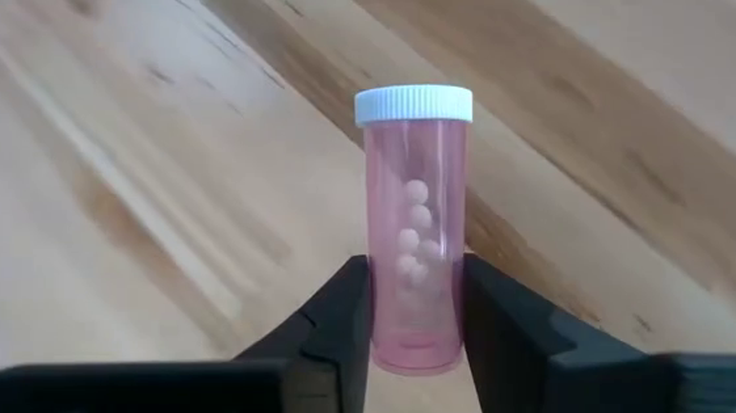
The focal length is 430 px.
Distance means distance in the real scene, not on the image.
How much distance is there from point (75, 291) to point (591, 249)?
0.212 metres

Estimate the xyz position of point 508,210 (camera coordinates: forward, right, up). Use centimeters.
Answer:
(15.6, 5.2, -0.1)

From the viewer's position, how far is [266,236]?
0.173 metres

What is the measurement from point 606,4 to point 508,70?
1.72 inches

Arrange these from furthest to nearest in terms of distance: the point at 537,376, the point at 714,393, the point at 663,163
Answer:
the point at 663,163, the point at 537,376, the point at 714,393

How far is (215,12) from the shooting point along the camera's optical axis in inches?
7.38

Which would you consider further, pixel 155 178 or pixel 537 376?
pixel 155 178

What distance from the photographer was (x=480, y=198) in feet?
0.519

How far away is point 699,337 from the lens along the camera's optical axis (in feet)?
0.460

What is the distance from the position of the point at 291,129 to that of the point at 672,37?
148mm

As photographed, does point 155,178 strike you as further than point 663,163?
Yes

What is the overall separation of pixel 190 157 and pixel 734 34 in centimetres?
21.4

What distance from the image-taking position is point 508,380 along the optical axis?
2.82 inches

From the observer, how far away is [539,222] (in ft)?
0.503

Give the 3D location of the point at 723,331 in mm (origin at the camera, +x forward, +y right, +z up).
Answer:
(139, 119, -42)

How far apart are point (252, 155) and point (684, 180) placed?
163 millimetres

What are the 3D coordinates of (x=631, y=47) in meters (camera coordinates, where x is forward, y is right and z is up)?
(0.153, 0.098, 0.059)

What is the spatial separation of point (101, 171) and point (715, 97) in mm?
247

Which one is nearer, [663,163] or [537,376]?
[537,376]

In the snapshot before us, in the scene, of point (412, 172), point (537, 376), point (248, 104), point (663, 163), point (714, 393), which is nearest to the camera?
point (714, 393)

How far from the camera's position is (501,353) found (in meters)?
0.073

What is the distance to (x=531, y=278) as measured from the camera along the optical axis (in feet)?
0.499

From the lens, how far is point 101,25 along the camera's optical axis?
0.650 feet
